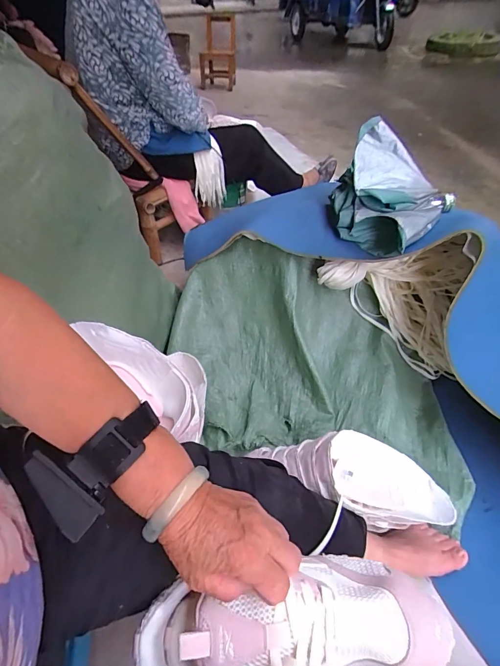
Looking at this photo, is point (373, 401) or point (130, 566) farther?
point (373, 401)

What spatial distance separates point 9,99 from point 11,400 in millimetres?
421

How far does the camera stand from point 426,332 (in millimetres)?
819

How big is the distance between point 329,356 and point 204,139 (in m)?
0.762

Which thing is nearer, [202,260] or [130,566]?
[130,566]

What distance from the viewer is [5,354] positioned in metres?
0.249

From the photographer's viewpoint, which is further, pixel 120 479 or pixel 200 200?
pixel 200 200

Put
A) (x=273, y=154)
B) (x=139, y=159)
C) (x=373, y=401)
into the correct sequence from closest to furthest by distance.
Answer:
(x=373, y=401) < (x=139, y=159) < (x=273, y=154)

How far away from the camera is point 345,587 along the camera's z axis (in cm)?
31.8

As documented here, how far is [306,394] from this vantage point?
0.836 m

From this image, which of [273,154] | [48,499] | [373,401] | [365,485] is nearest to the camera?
[48,499]

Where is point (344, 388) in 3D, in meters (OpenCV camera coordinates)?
(0.219, 0.130, 0.850)

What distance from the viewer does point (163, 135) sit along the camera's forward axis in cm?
107.0

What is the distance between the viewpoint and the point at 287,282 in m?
0.837

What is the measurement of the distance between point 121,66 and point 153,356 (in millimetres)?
813

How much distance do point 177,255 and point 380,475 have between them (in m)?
0.976

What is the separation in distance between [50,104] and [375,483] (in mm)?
772

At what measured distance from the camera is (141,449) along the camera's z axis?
27.4cm

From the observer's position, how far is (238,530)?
272 mm

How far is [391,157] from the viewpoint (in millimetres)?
763

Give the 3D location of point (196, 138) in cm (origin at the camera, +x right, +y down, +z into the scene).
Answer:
(-16.1, -59.0, 110.5)

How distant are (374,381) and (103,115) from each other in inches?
37.70

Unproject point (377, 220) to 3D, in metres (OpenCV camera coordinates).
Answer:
(0.249, -0.220, 0.715)
